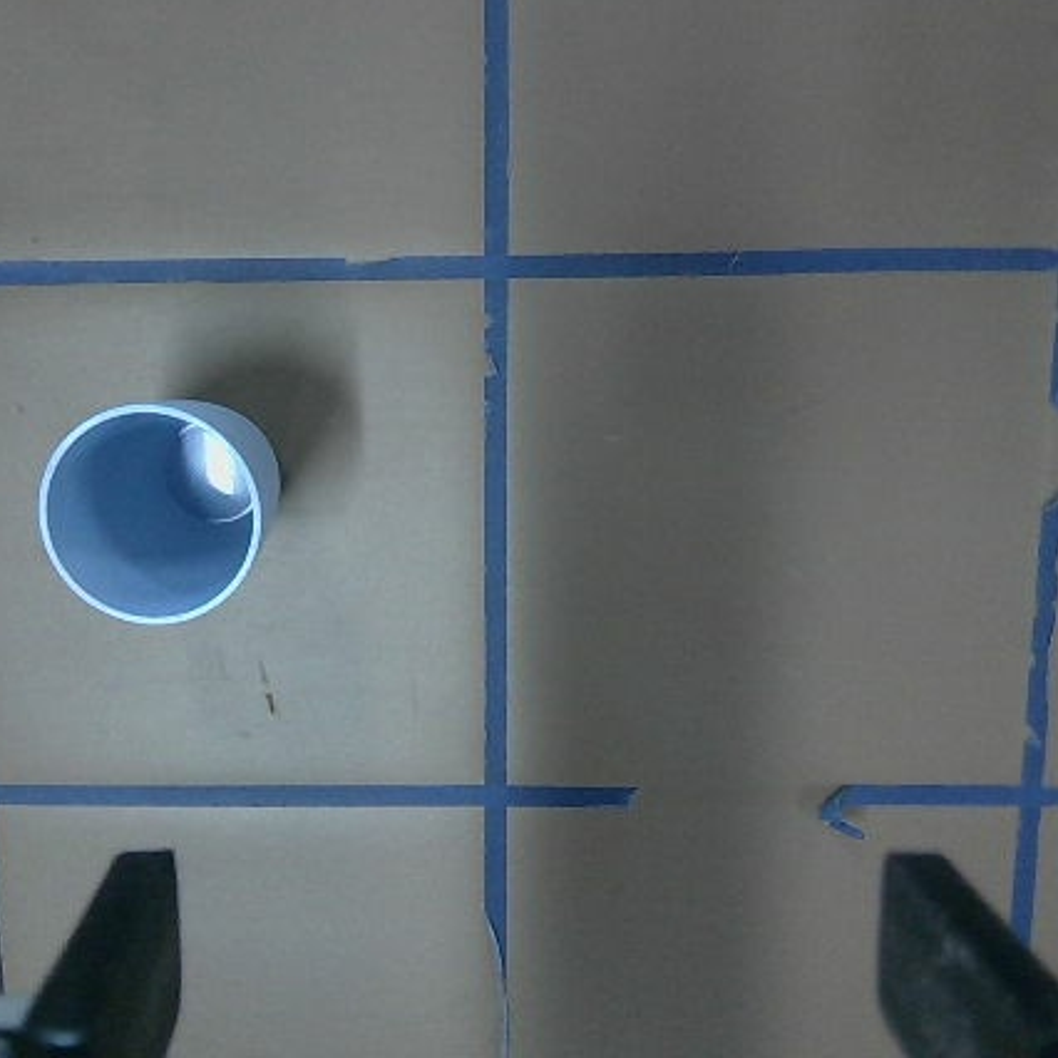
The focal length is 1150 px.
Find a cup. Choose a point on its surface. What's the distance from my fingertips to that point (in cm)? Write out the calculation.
Where the fingertips would meet: at (520, 879), depth ≈ 16.0 cm
Cup: at (157, 492), depth ≈ 49.7 cm
Ahead = object depth − fingertip depth = 49.7 − 16.0 = 33.7 cm
Right of the fingertips ≈ -13.0 cm
Down from the fingertips ≈ -4.6 cm
Straight-line distance = √(ahead² + right² + down²) = √(33.7² + (-13.0)² + (-4.6)²) = 36.4 cm
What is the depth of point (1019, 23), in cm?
46.5
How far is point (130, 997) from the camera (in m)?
0.125
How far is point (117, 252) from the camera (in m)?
0.492
